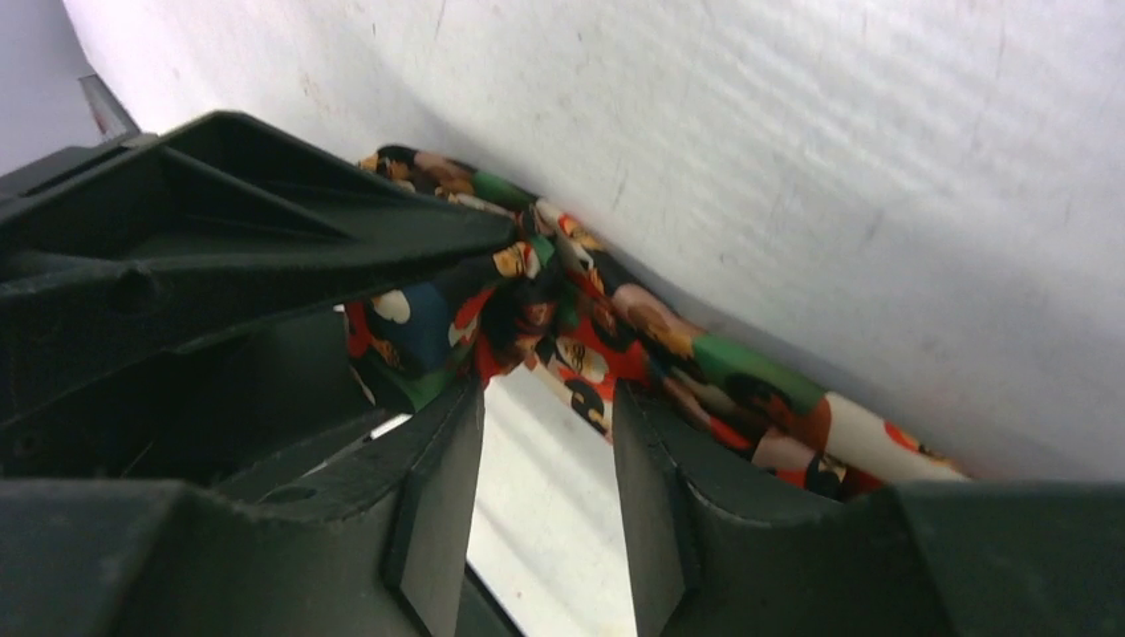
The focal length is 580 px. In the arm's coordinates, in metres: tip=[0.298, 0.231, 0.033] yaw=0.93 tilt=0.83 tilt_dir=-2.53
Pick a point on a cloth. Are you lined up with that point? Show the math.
Cloth: pixel (540, 305)
Spot straight below the gripper: (581, 365)
Error right in the image ≈ -0.009 m
Error up in the image ≈ 0.020 m
Image right, in the arm's axes = (cos(yaw), sin(yaw)) = (cos(0.93), sin(0.93)) = (0.598, 0.802)
Image up, in the arm's axes = (-sin(yaw), cos(yaw)) = (-0.802, 0.598)
Move = error right × image right + error up × image up = -0.009 × (0.598, 0.802) + 0.020 × (-0.802, 0.598) = (-0.021, 0.005) m
Target = tip + move = (0.298, 0.231) + (-0.021, 0.005) = (0.277, 0.236) m
Distance to move = √((-0.021)² + 0.005²) = 0.022 m
Lined up (within 0.02 m)? 0.022 ≥ 0.02, so no
